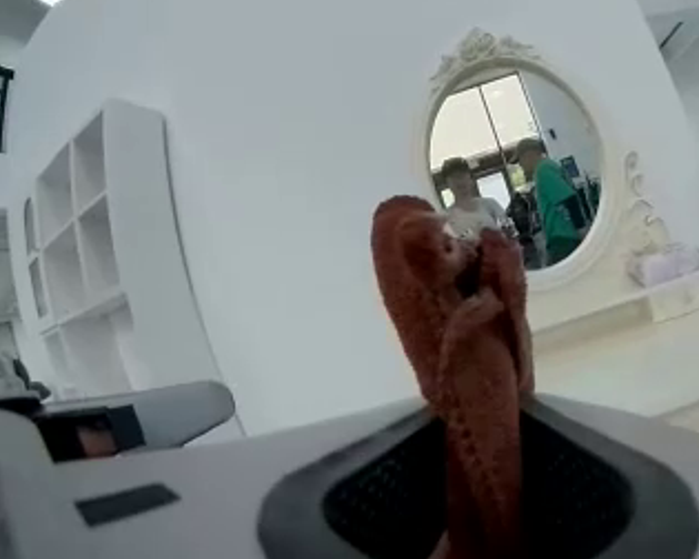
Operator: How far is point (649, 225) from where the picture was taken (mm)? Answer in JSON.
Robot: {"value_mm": 561}
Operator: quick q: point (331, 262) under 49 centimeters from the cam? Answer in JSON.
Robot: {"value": false}
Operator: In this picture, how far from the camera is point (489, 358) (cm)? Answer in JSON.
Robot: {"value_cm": 9.1}
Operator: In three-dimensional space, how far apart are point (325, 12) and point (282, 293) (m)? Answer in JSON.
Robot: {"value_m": 0.853}
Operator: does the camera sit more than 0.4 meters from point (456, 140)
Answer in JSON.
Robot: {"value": true}
